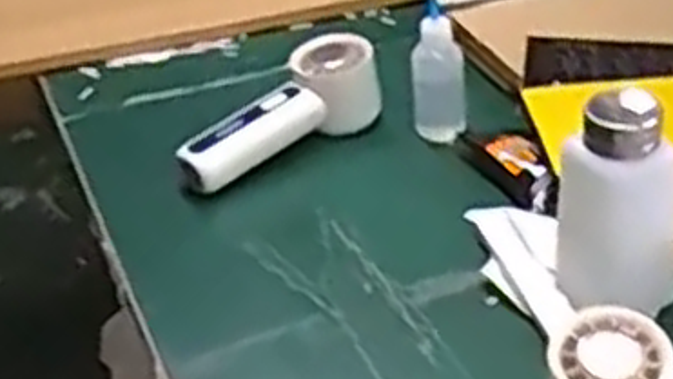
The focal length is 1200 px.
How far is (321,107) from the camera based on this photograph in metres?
0.83

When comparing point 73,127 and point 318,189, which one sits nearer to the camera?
point 318,189

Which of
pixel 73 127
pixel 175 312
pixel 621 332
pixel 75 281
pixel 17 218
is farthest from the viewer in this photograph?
pixel 17 218

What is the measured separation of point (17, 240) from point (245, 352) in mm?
1438

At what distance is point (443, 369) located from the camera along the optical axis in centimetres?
64.1

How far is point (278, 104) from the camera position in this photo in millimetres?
824

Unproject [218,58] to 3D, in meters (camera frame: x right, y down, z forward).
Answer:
(-0.096, -0.107, 0.994)

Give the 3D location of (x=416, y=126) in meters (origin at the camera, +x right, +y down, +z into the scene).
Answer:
(0.056, -0.044, 0.841)

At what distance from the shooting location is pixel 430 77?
0.82 metres

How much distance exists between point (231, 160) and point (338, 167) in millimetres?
79

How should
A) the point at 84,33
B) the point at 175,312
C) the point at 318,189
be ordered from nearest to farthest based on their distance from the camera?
1. the point at 175,312
2. the point at 318,189
3. the point at 84,33

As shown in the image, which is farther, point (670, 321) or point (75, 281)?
point (75, 281)

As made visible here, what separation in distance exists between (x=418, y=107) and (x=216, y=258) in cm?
18.1

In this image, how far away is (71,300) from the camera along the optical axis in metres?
1.87

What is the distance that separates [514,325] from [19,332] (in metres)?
1.31

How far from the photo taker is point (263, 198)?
813 mm

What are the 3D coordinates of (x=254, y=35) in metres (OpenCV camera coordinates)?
(-0.068, -0.130, 1.019)

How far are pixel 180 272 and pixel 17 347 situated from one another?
115.5 cm

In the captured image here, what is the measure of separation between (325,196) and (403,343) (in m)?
0.19

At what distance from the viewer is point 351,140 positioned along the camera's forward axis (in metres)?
0.85

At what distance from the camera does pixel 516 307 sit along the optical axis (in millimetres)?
675

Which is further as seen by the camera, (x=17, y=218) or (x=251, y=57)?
(x=17, y=218)

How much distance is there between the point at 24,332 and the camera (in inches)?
72.57
